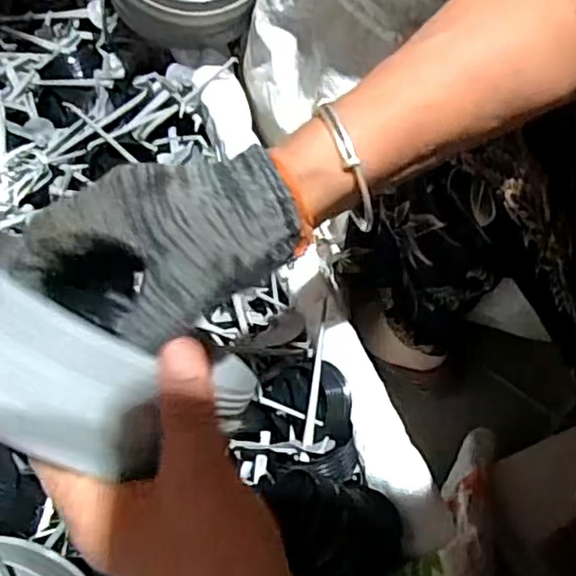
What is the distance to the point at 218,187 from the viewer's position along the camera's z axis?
282 millimetres

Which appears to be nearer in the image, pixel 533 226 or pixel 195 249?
pixel 195 249

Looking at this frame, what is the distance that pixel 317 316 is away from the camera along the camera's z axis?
1.770 feet

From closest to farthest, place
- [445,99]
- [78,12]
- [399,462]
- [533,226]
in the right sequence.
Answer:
[445,99] < [533,226] < [399,462] < [78,12]

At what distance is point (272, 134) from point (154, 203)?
0.433 metres

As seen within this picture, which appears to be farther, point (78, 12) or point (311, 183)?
point (78, 12)

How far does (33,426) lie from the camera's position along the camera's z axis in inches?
9.03

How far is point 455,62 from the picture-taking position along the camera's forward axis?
0.307 meters

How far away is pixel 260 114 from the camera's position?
0.687m

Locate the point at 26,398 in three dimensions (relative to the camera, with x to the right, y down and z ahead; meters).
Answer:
(-0.092, 0.040, 0.229)

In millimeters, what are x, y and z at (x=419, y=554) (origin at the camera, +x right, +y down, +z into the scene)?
(102, 204, 455)

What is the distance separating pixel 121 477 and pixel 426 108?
0.696 ft

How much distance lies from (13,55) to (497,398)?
0.646 meters

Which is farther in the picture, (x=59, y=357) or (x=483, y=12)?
(x=483, y=12)

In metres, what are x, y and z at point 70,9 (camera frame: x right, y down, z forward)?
(-0.222, -0.285, 0.707)

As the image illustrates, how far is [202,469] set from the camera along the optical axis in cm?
22.9

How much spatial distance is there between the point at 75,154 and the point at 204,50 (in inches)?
6.48

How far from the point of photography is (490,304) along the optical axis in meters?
0.618

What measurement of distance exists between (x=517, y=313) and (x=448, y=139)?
344 mm

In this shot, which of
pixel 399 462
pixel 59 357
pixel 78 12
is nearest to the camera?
pixel 59 357

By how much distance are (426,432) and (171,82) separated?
46.2 centimetres

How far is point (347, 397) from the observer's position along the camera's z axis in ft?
1.693

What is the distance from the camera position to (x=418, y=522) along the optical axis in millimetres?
466
